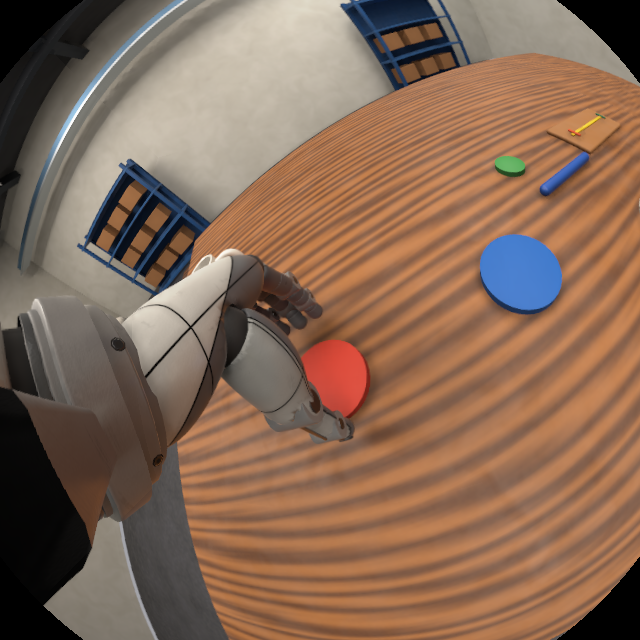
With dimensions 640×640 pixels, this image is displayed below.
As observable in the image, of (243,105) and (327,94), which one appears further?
(327,94)

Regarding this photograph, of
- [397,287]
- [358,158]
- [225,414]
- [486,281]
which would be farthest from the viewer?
[358,158]

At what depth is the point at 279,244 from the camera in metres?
0.353

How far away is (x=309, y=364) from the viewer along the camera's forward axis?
0.213m

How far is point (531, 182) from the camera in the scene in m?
0.159

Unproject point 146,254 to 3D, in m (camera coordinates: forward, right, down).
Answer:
(3.222, -2.942, -1.111)

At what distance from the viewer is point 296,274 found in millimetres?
295

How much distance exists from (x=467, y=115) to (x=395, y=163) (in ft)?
0.676

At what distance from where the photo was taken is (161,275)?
10.988ft

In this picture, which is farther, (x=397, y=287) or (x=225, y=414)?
(x=225, y=414)

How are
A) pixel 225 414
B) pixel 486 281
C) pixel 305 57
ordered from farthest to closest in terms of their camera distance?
pixel 305 57 > pixel 225 414 > pixel 486 281

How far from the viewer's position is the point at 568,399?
91 mm

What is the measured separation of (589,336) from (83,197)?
522.1 centimetres

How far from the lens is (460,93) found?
30.6 cm

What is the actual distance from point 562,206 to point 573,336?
142 millimetres

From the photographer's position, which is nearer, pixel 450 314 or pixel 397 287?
pixel 450 314

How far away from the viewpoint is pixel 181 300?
0.068m

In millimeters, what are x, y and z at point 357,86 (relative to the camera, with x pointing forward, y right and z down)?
(2556, 612, -3813)

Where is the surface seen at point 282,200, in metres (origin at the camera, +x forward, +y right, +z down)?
(0.430, -0.074, -0.236)

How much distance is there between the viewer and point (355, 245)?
10.25 inches

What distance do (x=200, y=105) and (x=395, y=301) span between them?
412.3 centimetres

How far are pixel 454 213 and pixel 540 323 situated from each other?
140 mm
